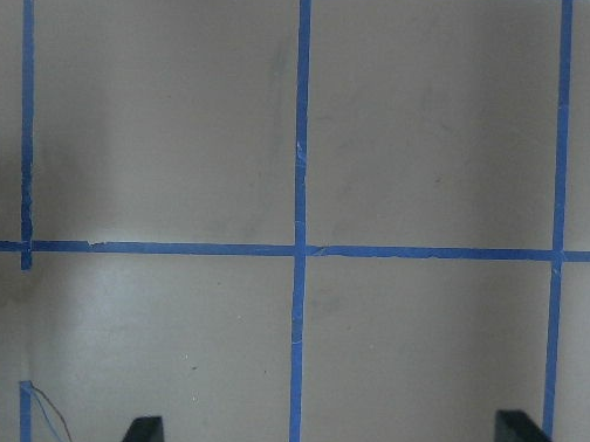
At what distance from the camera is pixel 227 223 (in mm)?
492

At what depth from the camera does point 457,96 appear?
49.6 centimetres

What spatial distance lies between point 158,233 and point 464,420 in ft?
1.093

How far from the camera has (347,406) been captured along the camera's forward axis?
50.3 centimetres

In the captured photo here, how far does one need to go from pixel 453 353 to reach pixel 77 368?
34.7 cm

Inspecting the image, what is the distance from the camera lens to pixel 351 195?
1.627 ft

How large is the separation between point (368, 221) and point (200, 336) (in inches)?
7.31

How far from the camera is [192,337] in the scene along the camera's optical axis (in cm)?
49.4

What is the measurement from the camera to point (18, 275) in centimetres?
48.3

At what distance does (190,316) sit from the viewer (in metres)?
0.493

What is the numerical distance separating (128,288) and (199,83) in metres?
0.195

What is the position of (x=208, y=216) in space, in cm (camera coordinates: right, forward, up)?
(-7.8, 49.1, 0.4)

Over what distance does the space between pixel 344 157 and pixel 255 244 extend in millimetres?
113

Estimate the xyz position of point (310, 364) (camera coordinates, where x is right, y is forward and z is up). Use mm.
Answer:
(15, 500, -133)

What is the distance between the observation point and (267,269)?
0.495 meters

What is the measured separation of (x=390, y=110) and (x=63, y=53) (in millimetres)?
294

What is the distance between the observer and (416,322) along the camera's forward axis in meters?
0.503

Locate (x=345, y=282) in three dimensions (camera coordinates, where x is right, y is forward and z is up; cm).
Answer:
(4.7, 49.9, -5.6)
